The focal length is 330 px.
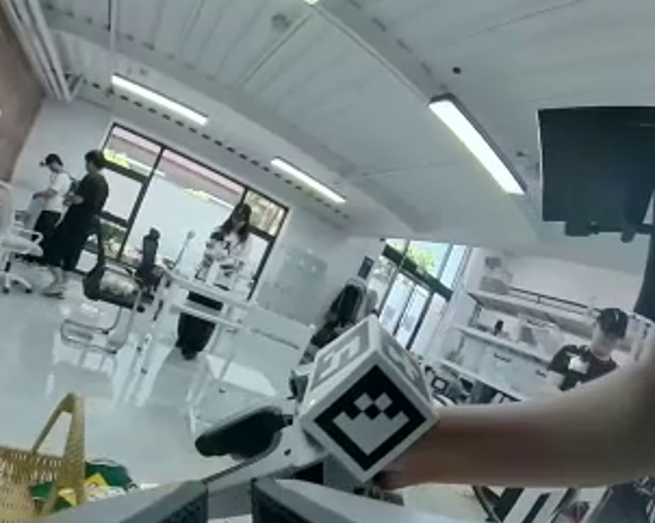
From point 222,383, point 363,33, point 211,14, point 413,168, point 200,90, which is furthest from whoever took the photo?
point 413,168

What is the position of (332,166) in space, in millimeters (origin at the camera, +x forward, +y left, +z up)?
(4241, -94, 1206)

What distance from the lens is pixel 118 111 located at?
3.937 m

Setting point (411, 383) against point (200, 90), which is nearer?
point (411, 383)

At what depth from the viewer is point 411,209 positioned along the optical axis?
491.5 centimetres

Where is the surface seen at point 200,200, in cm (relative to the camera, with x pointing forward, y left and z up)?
(463.1, 182.7, 95.1)

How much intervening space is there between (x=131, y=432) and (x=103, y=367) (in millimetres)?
737

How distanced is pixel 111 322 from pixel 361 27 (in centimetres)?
323.1

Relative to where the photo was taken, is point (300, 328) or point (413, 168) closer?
point (300, 328)

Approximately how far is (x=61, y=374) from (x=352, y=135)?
3561mm

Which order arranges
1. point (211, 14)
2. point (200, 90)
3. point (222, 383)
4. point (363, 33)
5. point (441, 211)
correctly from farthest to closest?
1. point (441, 211)
2. point (200, 90)
3. point (211, 14)
4. point (363, 33)
5. point (222, 383)

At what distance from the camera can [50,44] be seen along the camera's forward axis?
92.46 inches

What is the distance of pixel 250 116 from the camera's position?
11.795 feet

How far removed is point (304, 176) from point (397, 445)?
4.419 m

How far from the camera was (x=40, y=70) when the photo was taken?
2857mm

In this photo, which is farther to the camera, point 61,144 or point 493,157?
point 61,144

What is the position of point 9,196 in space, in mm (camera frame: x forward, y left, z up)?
(2076, 2760, 734)

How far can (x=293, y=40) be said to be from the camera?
2.519 metres

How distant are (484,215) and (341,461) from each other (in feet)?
14.864

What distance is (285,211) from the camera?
17.310 ft

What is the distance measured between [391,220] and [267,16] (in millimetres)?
3287

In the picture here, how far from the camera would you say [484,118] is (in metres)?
2.639

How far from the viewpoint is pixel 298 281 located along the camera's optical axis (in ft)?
16.517
